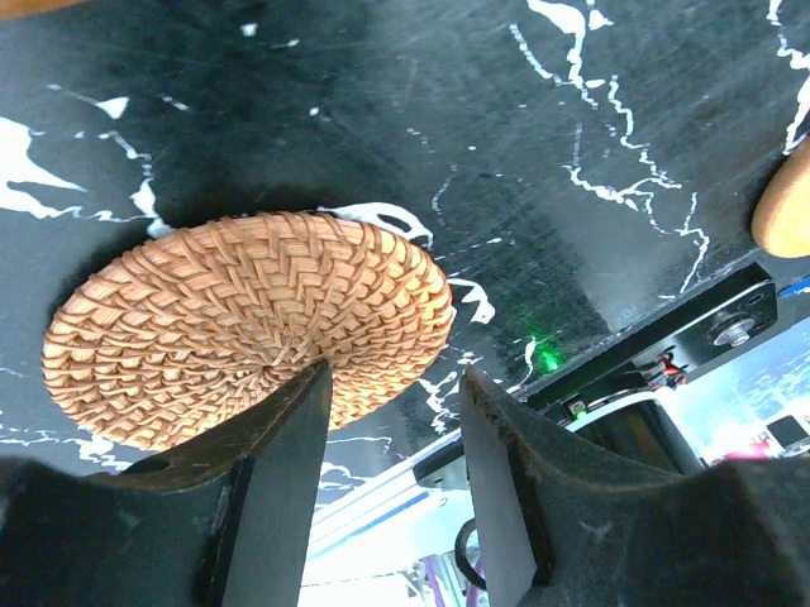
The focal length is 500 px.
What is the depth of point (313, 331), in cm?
13.2
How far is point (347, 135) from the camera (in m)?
0.096
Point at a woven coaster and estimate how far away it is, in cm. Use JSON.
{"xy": [175, 338], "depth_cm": 11.7}
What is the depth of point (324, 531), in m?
0.315
